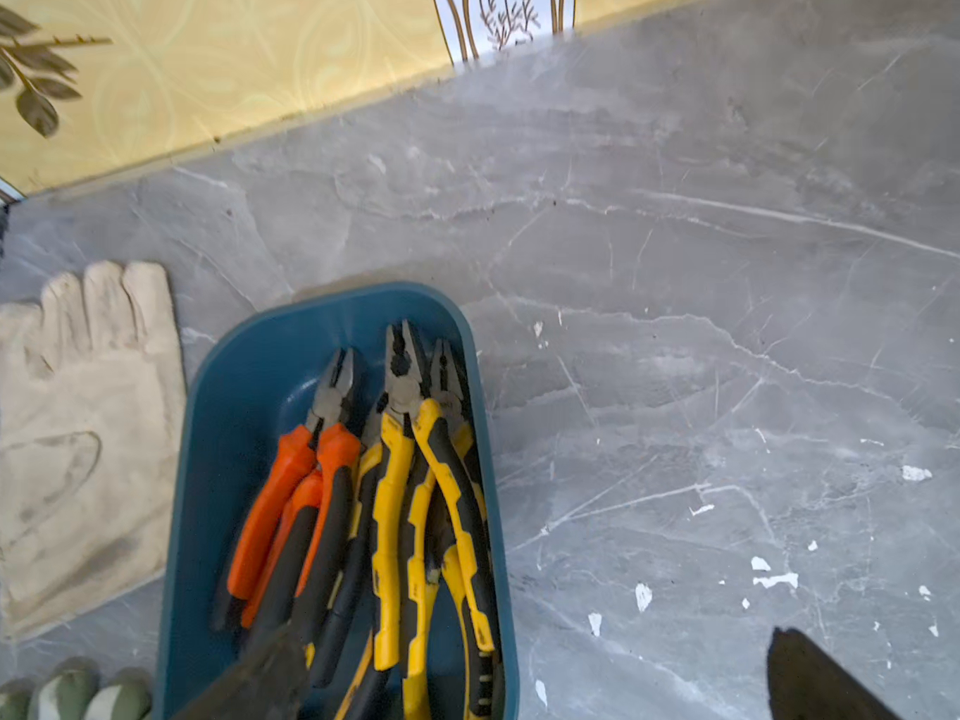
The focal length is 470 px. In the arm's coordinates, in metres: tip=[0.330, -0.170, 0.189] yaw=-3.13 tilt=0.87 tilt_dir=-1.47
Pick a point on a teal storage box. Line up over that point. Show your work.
Teal storage box: at (249, 401)
Spot straight below the gripper: (561, 617)
Gap right in the image ≈ -0.191 m
Gap up in the image ≈ 0.116 m
Image right, in the arm's axes = (cos(yaw), sin(yaw)) = (cos(-3.13), sin(-3.13)) = (-1.000, -0.012)
Image up, in the arm's axes = (-sin(yaw), cos(yaw)) = (0.012, -1.000)
Move = gap right · image right + gap up · image up = -0.191 · (-1.000, -0.012) + 0.116 · (0.012, -1.000) = (0.192, -0.114) m
Target = tip + move = (0.330, -0.170) + (0.192, -0.114) = (0.522, -0.284) m
Distance to move = √(0.192² + (-0.114)²) = 0.223 m
Lined up to begin with (within 0.02 m)? 0.223 ≥ 0.02, so no
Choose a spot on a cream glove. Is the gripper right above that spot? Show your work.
Cream glove: at (84, 354)
Spot straight below the gripper: (561, 617)
Gap right in the image ≈ -0.349 m
Gap up in the image ≈ 0.166 m
Image right, in the arm's axes = (cos(yaw), sin(yaw)) = (cos(-3.13), sin(-3.13)) = (-1.000, -0.012)
Image up, in the arm's axes = (-sin(yaw), cos(yaw)) = (0.012, -1.000)
Move = gap right · image right + gap up · image up = -0.349 · (-1.000, -0.012) + 0.166 · (0.012, -1.000) = (0.351, -0.162) m
Target = tip + move = (0.330, -0.170) + (0.351, -0.162) = (0.681, -0.332) m
Distance to move = √(0.351² + (-0.162)²) = 0.387 m
Lined up (within 0.02 m)? 0.387 ≥ 0.02, so no
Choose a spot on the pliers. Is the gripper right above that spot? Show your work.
Pliers: at (306, 495)
Spot straight below the gripper: (561, 617)
Gap right in the image ≈ -0.139 m
Gap up in the image ≈ 0.059 m
Image right, in the arm's axes = (cos(yaw), sin(yaw)) = (cos(-3.13), sin(-3.13)) = (-1.000, -0.012)
Image up, in the arm's axes = (-sin(yaw), cos(yaw)) = (0.012, -1.000)
Move = gap right · image right + gap up · image up = -0.139 · (-1.000, -0.012) + 0.059 · (0.012, -1.000) = (0.140, -0.057) m
Target = tip + move = (0.330, -0.170) + (0.140, -0.057) = (0.470, -0.227) m
Distance to move = √(0.140² + (-0.057)²) = 0.151 m
Lined up (within 0.02 m)? 0.151 ≥ 0.02, so no
